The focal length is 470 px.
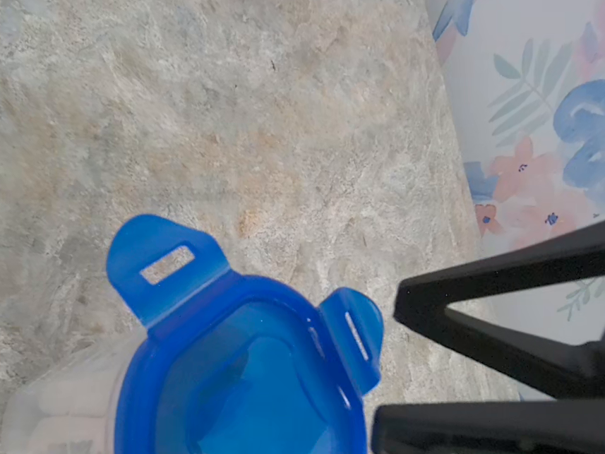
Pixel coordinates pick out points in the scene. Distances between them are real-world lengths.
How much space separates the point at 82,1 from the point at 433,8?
53.2 centimetres

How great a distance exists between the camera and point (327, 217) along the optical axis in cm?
41.3

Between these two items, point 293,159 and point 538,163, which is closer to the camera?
point 293,159

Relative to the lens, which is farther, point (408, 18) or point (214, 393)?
point (408, 18)

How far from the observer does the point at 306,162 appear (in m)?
0.41

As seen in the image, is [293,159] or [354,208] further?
[354,208]

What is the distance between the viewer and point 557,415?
106mm

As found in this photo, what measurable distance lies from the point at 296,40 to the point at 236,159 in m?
0.15

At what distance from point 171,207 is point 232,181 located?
0.193 feet

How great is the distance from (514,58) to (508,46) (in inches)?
0.65

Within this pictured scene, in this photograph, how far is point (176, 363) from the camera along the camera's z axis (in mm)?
110

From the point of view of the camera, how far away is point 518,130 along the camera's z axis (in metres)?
0.66

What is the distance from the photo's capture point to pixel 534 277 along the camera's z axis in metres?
0.15

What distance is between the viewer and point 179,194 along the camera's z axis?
0.996ft

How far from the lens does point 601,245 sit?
0.15m

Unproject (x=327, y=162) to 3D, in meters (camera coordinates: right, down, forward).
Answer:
(0.016, -0.049, 0.432)

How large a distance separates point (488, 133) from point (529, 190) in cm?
8.4

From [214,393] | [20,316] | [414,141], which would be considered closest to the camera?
[214,393]

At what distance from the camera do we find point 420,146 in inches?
22.17

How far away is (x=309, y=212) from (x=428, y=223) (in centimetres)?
18.2

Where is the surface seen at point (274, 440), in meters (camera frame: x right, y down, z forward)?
(-0.007, 0.054, 0.123)

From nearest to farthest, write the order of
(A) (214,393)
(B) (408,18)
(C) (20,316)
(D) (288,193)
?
(A) (214,393) < (C) (20,316) < (D) (288,193) < (B) (408,18)

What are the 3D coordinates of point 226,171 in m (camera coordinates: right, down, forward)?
(-0.055, -0.035, 0.340)
